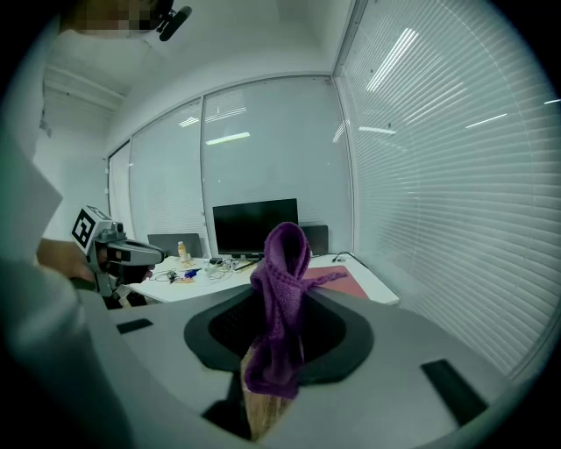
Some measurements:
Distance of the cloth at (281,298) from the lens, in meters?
About 0.076 m from the camera.
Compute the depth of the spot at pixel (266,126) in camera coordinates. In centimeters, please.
Depth: 94.8 cm.
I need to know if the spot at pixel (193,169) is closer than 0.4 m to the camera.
no
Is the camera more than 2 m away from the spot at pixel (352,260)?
no
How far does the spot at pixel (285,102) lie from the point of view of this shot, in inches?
Estimated at 35.5 in.
